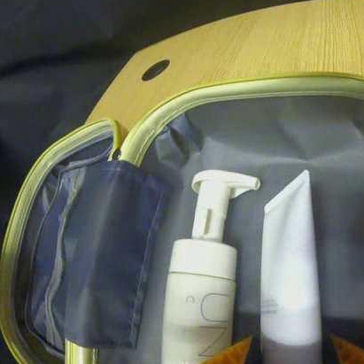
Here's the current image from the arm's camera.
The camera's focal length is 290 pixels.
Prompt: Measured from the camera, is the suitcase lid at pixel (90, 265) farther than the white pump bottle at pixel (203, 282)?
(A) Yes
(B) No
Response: A

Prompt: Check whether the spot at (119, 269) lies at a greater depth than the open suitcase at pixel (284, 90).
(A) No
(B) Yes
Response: B

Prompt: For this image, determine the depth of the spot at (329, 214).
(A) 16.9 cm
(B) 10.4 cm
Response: A

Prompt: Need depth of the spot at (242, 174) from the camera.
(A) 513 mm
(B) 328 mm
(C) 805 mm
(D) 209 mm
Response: D

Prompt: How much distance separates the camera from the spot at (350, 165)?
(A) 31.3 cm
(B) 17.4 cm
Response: B

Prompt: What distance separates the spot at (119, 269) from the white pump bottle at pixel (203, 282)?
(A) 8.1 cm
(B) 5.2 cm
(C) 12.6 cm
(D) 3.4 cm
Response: A

